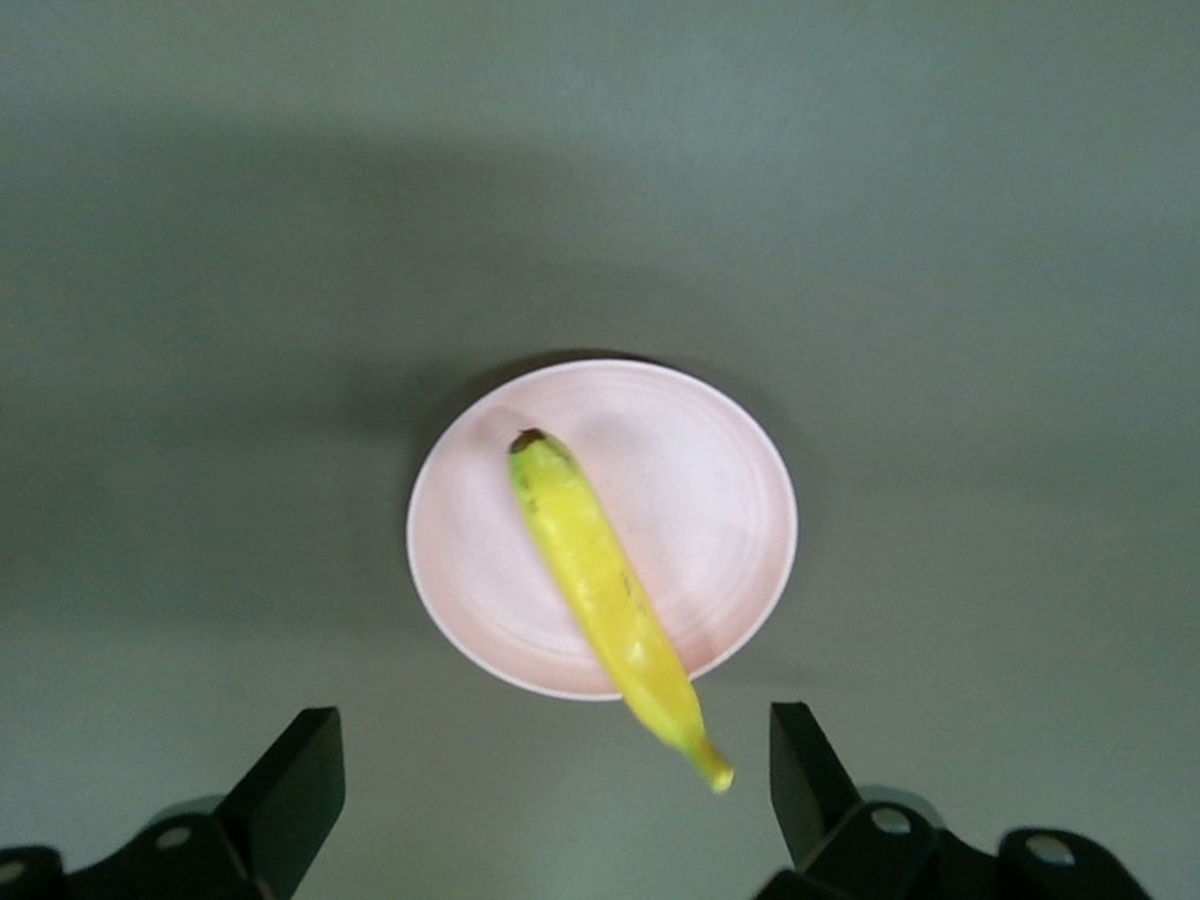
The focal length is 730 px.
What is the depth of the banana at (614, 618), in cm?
36.5
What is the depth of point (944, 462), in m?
0.381
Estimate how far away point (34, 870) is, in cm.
9.5
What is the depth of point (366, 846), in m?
0.474
